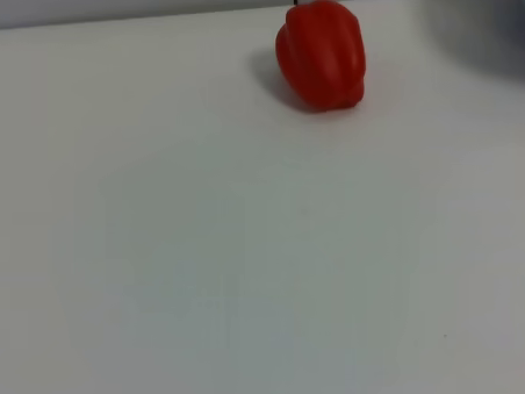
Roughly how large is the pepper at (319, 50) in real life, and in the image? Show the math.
Actual size: about 8.3 cm
Endpoints: (313, 3), (328, 110)
Apparent size = sqrt((328 - 313)^2 + (110 - 3)^2) = 108 px
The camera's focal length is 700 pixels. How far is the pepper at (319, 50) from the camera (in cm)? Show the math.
Depth = focal length * actual size / apparent size = 700 * 8.3 / 108 = 53.8 cm
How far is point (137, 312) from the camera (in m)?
0.44
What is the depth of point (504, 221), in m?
0.47
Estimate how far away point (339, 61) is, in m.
0.53
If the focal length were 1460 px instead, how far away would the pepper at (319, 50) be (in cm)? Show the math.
Depth = focal length * actual size / apparent size = 1460 * 8.3 / 108 = 112.2 cm
